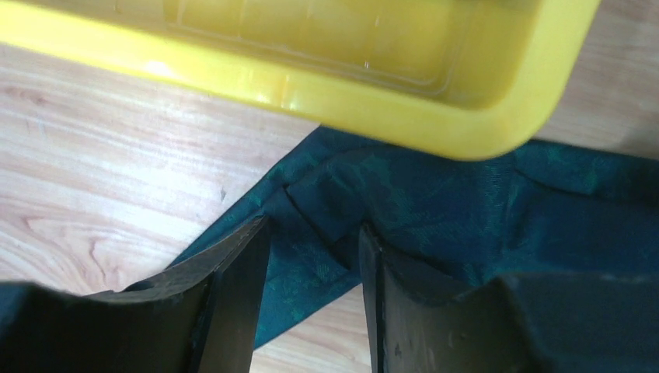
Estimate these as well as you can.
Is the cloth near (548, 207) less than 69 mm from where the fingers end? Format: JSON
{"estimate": false}

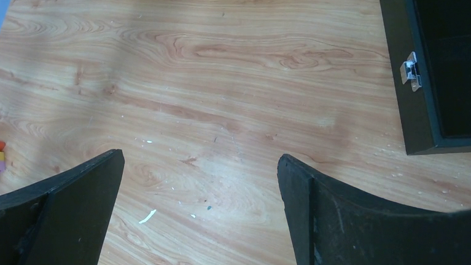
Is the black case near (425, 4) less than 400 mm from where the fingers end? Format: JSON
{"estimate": true}

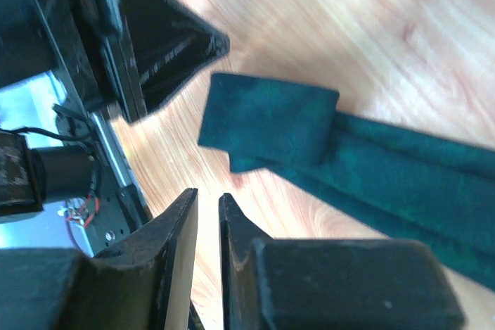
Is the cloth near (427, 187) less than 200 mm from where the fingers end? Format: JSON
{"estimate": true}

